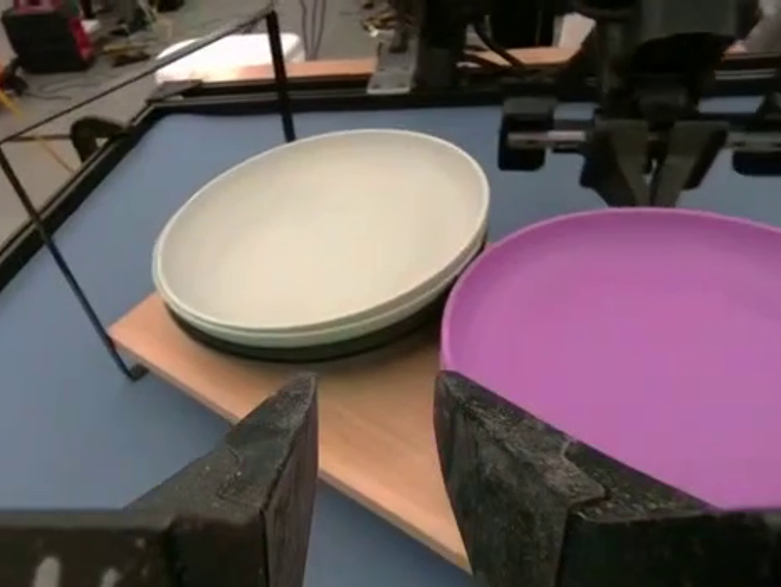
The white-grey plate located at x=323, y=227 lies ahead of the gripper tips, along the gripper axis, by 26 centimeters.
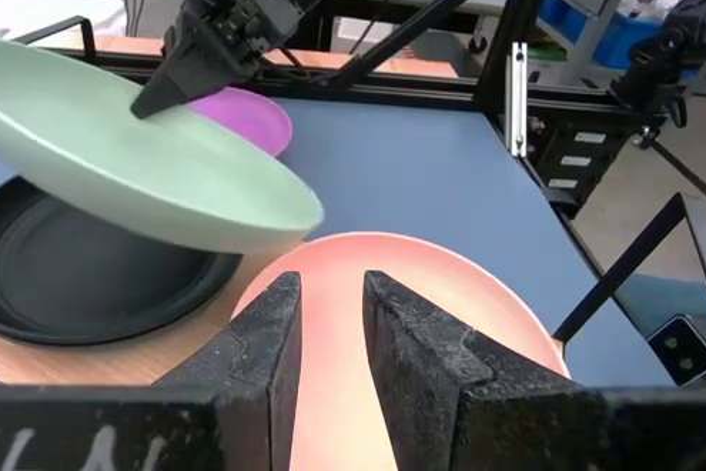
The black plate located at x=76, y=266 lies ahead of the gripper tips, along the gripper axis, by 20 centimeters.
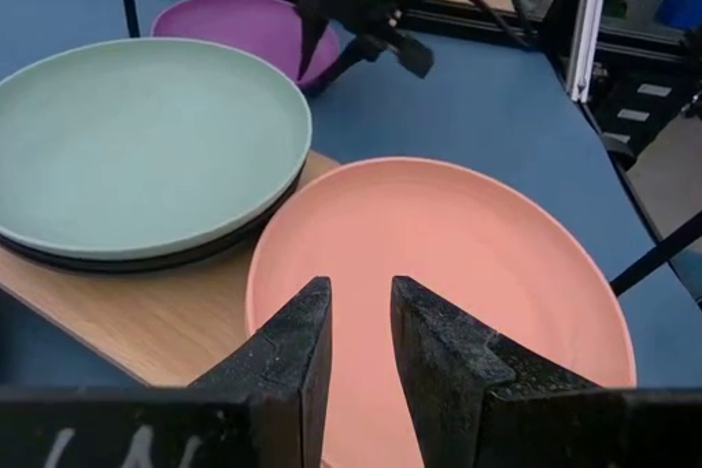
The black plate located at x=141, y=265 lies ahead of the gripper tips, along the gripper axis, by 9 centimeters.
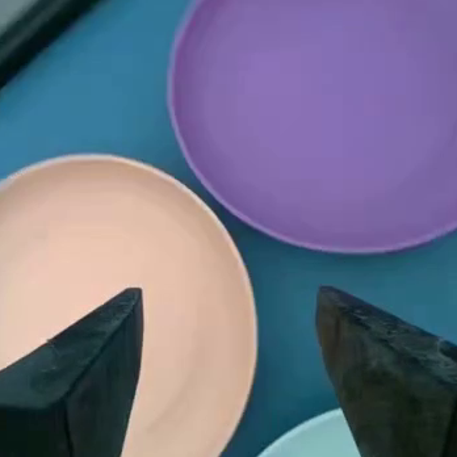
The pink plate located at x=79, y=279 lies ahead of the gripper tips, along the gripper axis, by 13 centimeters.
